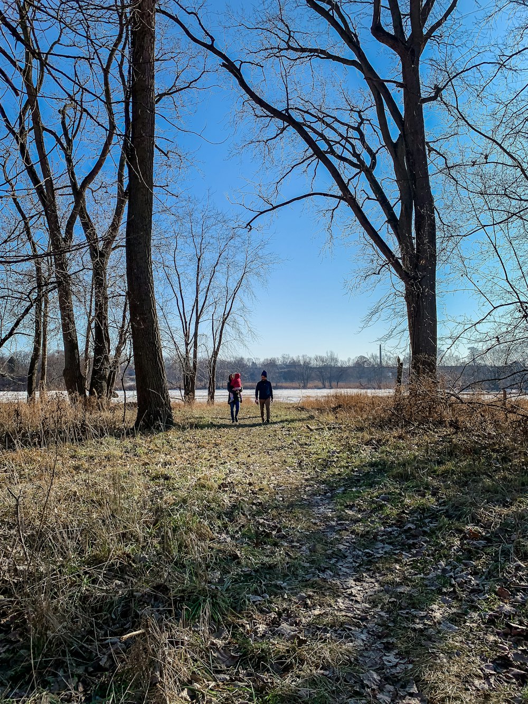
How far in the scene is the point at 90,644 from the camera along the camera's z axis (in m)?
2.43

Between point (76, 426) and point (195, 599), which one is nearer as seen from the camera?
point (195, 599)

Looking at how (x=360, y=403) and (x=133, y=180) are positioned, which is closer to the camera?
(x=133, y=180)

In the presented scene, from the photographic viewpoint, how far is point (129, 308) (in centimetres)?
897

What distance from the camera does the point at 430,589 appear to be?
3.21 metres

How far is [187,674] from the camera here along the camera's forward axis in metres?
2.23

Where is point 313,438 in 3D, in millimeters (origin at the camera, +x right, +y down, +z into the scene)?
(1237, 2134, 9711)

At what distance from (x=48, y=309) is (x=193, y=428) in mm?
5254

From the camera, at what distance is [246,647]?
2.52 metres

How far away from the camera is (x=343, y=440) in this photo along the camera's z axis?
9273 mm

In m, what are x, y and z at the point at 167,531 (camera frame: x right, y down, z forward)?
(-0.87, 1.62, 3.53)

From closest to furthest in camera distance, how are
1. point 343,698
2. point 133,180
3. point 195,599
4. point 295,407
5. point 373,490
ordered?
point 343,698 → point 195,599 → point 373,490 → point 133,180 → point 295,407

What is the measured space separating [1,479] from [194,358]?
2350 centimetres

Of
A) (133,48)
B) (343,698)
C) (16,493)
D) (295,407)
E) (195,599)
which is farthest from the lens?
(295,407)

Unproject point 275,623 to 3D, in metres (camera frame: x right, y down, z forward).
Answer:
(0.08, 1.91, 2.76)

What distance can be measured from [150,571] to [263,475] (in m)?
3.23

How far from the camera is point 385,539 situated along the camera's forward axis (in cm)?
414

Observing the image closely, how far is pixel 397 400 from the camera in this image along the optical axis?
10531mm

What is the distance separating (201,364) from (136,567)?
90.9 feet

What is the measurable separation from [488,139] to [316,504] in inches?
335

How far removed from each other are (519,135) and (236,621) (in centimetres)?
914

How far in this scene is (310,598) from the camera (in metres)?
3.07

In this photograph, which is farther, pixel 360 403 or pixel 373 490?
pixel 360 403
